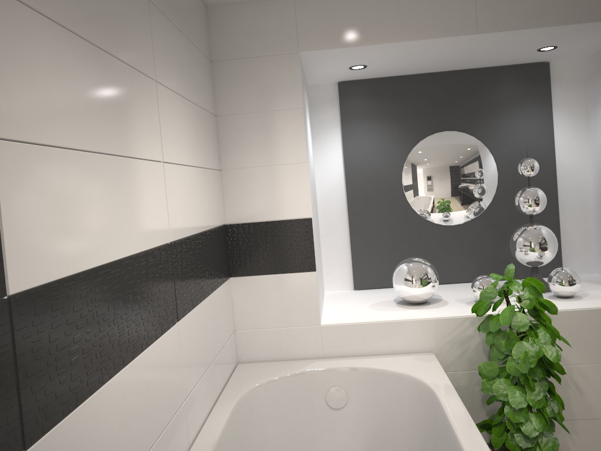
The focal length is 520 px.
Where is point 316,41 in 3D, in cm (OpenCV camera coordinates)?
(8, -84, 263)

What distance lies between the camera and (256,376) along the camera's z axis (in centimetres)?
250

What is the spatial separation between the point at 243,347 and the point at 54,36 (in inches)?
76.5

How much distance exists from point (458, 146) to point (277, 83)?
137 cm

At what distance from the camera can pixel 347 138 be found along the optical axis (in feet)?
11.3

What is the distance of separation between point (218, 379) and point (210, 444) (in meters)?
0.47

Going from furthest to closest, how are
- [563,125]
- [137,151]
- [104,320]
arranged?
[563,125], [137,151], [104,320]

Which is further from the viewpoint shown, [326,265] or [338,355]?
[326,265]

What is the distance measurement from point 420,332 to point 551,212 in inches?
54.7

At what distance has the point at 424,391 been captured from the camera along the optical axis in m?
2.26

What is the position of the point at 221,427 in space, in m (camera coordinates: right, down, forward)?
(-0.30, 0.83, 1.98)

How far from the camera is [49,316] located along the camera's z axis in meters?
1.04

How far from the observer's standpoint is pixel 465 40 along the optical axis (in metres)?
2.68

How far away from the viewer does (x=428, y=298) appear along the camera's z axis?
114 inches

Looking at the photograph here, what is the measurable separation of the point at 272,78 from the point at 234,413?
5.23 feet

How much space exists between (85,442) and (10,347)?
0.35m

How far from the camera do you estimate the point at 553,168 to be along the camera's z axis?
3367 mm

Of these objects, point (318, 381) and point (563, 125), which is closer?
point (318, 381)

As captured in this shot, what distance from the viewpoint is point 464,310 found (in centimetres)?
273

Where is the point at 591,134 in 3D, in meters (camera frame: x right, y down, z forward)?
(1.86, -0.47, 3.32)

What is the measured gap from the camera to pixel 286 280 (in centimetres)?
269

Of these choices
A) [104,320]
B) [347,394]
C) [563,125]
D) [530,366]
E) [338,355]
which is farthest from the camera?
[563,125]

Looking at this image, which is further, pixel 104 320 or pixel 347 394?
pixel 347 394
